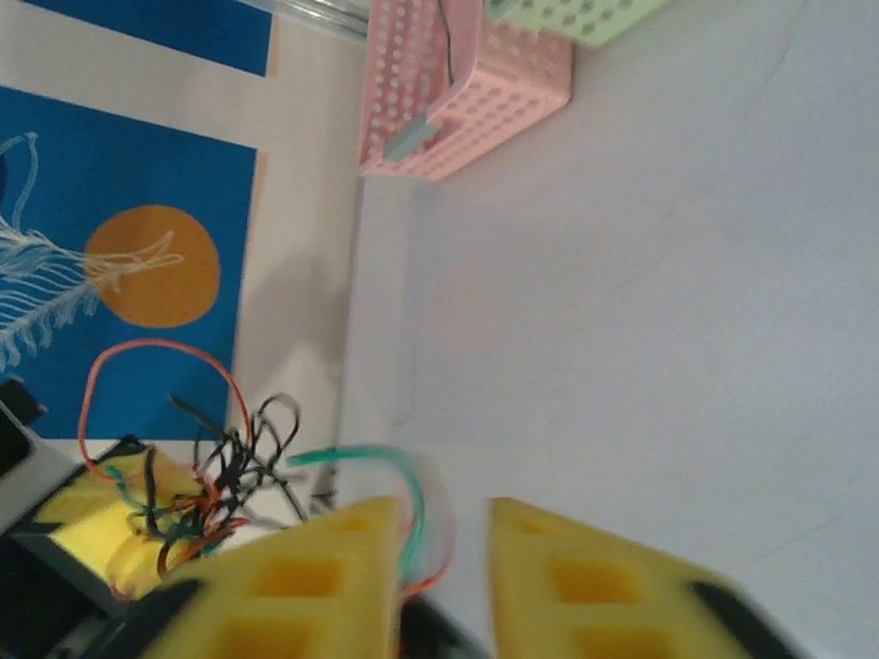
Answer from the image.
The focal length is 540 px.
After a horizontal flip (left swapped with right), which half of the image would the part of the green basket at (x=587, y=21) be in, right or left?

left

Someone sees this photo reflected in a mirror. Which half, right or left, should they look at to find the part of the green basket at (x=587, y=21)?

left

